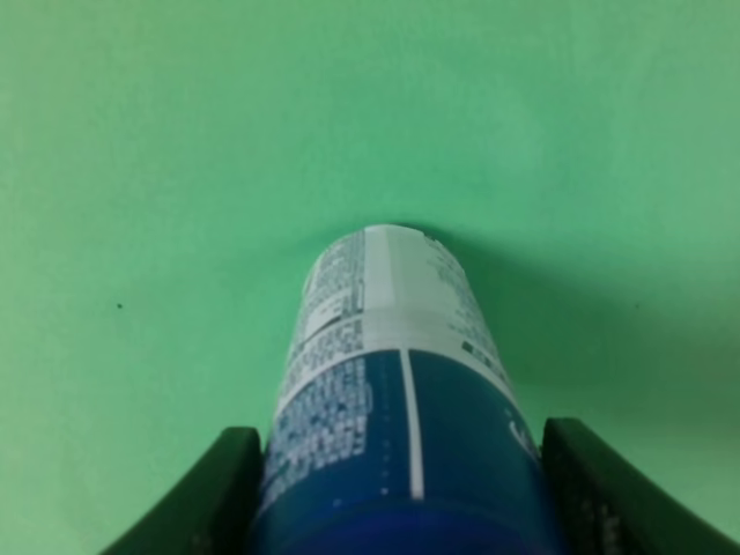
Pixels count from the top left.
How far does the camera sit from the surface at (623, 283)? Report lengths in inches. Seen from the camera, the surface at (623, 283) lies at a depth of 9.0in.
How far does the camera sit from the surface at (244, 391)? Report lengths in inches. Seen from the camera, the surface at (244, 391) lies at a depth of 9.5in.
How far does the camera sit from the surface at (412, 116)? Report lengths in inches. Seen from the camera, the surface at (412, 116) lies at a depth of 8.5in.
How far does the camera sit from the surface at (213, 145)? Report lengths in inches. Seen from the camera, the surface at (213, 145) lies at a depth of 8.7in.
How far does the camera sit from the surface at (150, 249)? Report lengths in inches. Seen from the camera, the surface at (150, 249) lies at a depth of 9.0in.
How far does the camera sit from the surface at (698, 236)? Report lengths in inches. Seen from the camera, the surface at (698, 236) lies at a depth of 8.8in.
